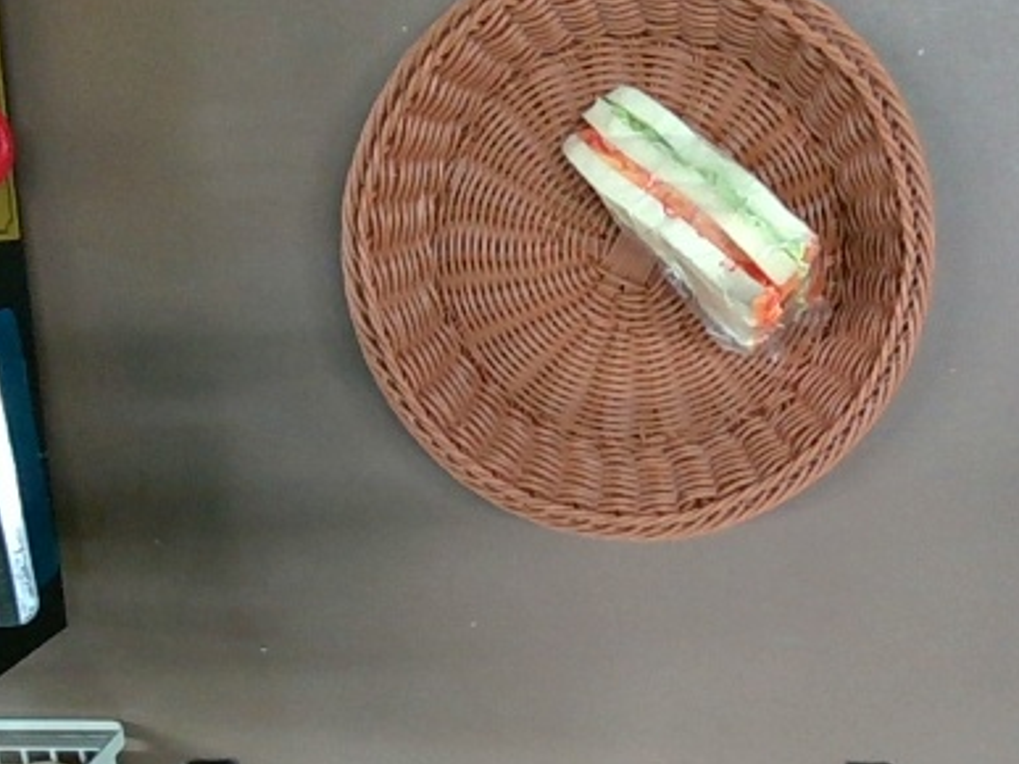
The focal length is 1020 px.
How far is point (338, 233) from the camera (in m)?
0.56
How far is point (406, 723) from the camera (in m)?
0.65
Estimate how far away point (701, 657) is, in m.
0.62
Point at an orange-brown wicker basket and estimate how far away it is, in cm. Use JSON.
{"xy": [533, 346], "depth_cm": 56.3}
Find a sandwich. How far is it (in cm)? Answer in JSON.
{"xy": [733, 246], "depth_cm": 44.2}
